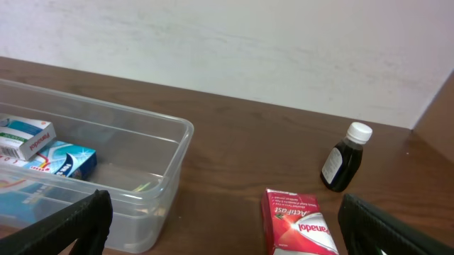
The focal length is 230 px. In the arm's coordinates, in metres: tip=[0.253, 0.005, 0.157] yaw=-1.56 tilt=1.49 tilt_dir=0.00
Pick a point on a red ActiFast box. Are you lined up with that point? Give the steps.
Red ActiFast box: at (296, 232)
Where the gripper would land if lowered straight down: below the image
Gap right in the image ≈ 0.095 m
Gap up in the image ≈ 0.095 m
Image right, in the arm's axes = (cos(yaw), sin(yaw)) = (cos(-1.56), sin(-1.56)) = (0.011, -1.000)
Image up, in the arm's axes = (-sin(yaw), cos(yaw)) = (1.000, 0.011)
Move = gap right × image right + gap up × image up = 0.095 × (0.011, -1.000) + 0.095 × (1.000, 0.011) = (0.096, -0.094) m
Goal = tip + move = (0.253, 0.005) + (0.096, -0.094) = (0.349, -0.089) m
Distance to move = √(0.096² + (-0.094)²) = 0.134 m
Lined up (within 0.02 m)? 0.134 ≥ 0.02, so no
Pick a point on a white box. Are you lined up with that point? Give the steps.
White box: at (27, 134)
Where the gripper would land if lowered straight down: below the image
Gap right in the image ≈ -0.223 m
Gap up in the image ≈ 0.162 m
Image right, in the arm's axes = (cos(yaw), sin(yaw)) = (cos(-1.56), sin(-1.56)) = (0.011, -1.000)
Image up, in the arm's axes = (-sin(yaw), cos(yaw)) = (1.000, 0.011)
Move = gap right × image right + gap up × image up = -0.223 × (0.011, -1.000) + 0.162 × (1.000, 0.011) = (0.160, 0.225) m
Goal = tip + move = (0.253, 0.005) + (0.160, 0.225) = (0.413, 0.230) m
Distance to move = √(0.160² + 0.225²) = 0.276 m
Lined up (within 0.02 m)? 0.276 ≥ 0.02, so no
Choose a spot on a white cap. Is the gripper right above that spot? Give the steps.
White cap: at (360, 131)
Where the gripper would land if lowered straight down: below the image
Gap right in the image ≈ 0.201 m
Gap up in the image ≈ 0.217 m
Image right, in the arm's axes = (cos(yaw), sin(yaw)) = (cos(-1.56), sin(-1.56)) = (0.011, -1.000)
Image up, in the arm's axes = (-sin(yaw), cos(yaw)) = (1.000, 0.011)
Move = gap right × image right + gap up × image up = 0.201 × (0.011, -1.000) + 0.217 × (1.000, 0.011) = (0.219, -0.199) m
Goal = tip + move = (0.253, 0.005) + (0.219, -0.199) = (0.472, -0.194) m
Distance to move = √(0.219² + (-0.199)²) = 0.296 m
Lined up (within 0.02 m)? 0.296 ≥ 0.02, so no
